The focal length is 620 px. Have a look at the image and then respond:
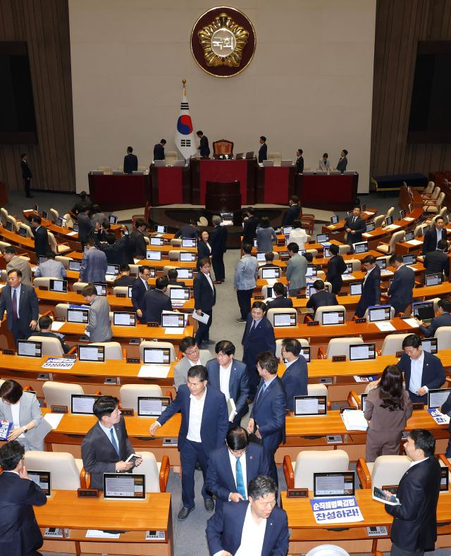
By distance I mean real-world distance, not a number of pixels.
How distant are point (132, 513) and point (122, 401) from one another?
170cm

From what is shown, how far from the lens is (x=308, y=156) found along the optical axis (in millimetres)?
19109

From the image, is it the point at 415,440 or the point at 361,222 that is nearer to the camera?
the point at 415,440

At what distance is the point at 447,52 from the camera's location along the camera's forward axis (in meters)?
18.2

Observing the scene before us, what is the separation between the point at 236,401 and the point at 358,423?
1135mm

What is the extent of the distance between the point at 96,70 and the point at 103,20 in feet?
4.67

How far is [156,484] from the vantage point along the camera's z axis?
4.77m

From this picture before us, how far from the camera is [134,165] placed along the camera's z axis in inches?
693

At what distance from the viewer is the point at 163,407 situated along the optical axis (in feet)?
18.6

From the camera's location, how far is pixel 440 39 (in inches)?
727

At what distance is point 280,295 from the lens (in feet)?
25.9

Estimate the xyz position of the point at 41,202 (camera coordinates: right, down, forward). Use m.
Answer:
(-5.64, -2.31, 18.86)

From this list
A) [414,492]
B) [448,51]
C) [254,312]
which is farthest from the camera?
[448,51]

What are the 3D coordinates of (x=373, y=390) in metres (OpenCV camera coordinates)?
(1.21, 0.92, 5.02)

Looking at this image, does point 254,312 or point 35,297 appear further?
point 35,297

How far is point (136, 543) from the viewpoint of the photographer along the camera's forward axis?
4.70 metres

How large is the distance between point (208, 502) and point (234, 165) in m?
12.3

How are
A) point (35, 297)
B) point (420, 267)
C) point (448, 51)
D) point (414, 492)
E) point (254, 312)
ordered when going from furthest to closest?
point (448, 51), point (420, 267), point (35, 297), point (254, 312), point (414, 492)

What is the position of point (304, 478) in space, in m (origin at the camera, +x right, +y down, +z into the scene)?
(0.61, 1.56, 4.78)

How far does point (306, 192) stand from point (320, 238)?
228 inches

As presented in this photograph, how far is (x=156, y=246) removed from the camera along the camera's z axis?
1224cm

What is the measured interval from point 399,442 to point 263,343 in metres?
1.85

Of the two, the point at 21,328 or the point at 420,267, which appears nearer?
the point at 21,328
